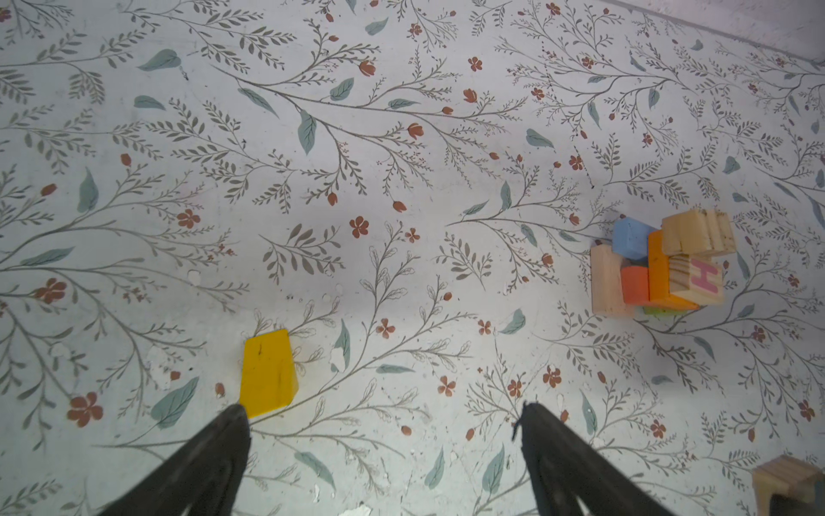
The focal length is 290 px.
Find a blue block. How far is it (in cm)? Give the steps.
Location: (631, 231)
Edge pixels: (625, 256), (637, 220)
Size in pixels = sqrt((637 - 625)^2 + (256 - 220)^2) = 38 px
True size: about 3.2 cm
Depth = focal length * true size / size in pixels = 290 * 3.2 / 38 = 24.4 cm
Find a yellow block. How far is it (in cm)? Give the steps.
Location: (267, 379)
Edge pixels: (241, 378), (294, 368)
Size in pixels = sqrt((294 - 241)^2 + (378 - 368)^2) = 54 px
True size: about 3.2 cm
Depth = focal length * true size / size in pixels = 290 * 3.2 / 54 = 17.2 cm
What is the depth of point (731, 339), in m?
0.284
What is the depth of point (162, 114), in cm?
23.3
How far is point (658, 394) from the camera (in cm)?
25.6
